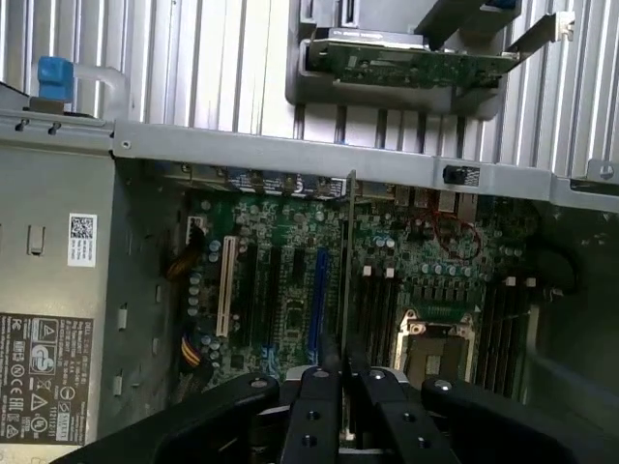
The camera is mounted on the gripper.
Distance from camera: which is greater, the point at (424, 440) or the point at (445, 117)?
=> the point at (445, 117)
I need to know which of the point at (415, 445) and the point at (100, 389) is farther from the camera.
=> the point at (100, 389)
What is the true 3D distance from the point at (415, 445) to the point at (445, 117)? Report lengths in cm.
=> 35.6cm
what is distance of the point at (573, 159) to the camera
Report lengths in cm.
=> 38.9cm
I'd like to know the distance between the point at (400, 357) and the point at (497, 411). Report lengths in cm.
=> 27.9cm
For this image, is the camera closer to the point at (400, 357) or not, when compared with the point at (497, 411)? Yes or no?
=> no
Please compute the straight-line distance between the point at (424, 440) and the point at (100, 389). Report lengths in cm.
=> 17.8cm
